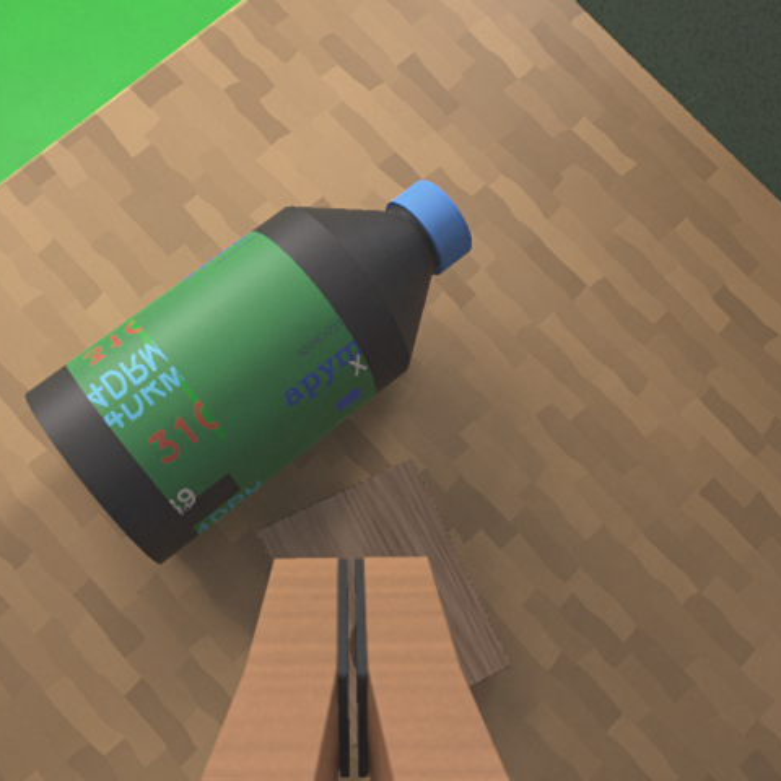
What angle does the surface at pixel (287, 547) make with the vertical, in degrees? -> around 90°
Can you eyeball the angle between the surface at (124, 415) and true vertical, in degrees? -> around 85°
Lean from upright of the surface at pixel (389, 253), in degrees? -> around 53°
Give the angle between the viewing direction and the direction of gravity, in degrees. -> around 14°
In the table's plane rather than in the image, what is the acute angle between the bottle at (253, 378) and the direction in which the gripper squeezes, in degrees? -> around 38°
